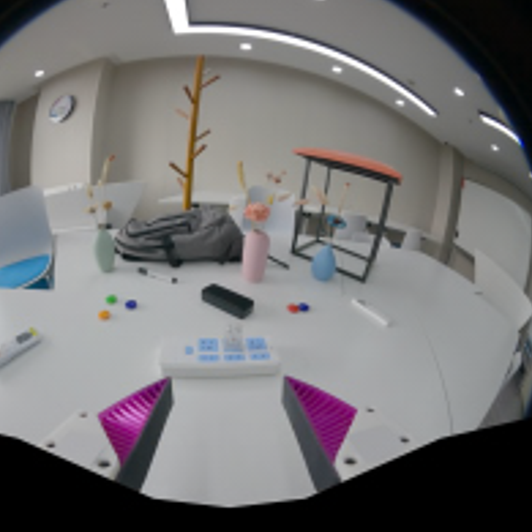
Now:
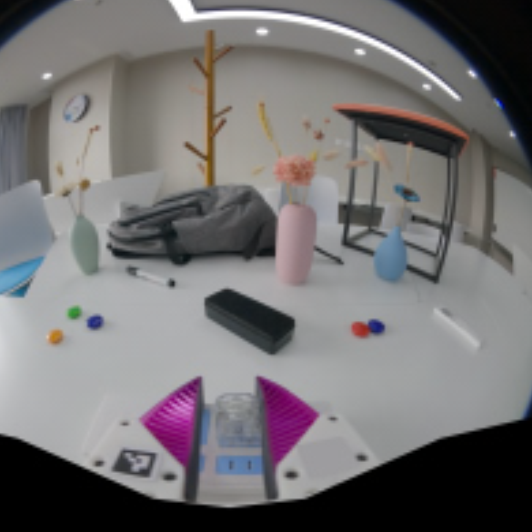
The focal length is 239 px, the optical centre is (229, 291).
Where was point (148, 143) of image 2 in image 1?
[126, 147]
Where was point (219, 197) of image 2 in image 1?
[203, 219]
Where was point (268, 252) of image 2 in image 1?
[236, 259]
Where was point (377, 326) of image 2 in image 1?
[304, 306]
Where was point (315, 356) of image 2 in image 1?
[265, 320]
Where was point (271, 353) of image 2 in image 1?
[241, 318]
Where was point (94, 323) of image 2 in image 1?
[131, 305]
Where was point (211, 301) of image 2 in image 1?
[205, 291]
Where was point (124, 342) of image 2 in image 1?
[155, 315]
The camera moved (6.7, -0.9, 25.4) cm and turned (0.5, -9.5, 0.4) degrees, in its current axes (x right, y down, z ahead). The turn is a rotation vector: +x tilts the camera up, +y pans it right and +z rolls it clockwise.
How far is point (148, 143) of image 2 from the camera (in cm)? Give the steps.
In image 1: (126, 147)
Lens distortion: too large to triangulate
Depth by eye ≈ 219.4 cm
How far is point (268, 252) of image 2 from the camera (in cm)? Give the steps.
In image 1: (236, 259)
Lens distortion: small
Corrected for the turn = (236, 259) rotated by (-0.5, 9.5, -0.4) degrees = (276, 260)
Parallax in x = 276 - 268 = 8 px, too small to triangulate
Depth by eye ≈ 60.4 cm
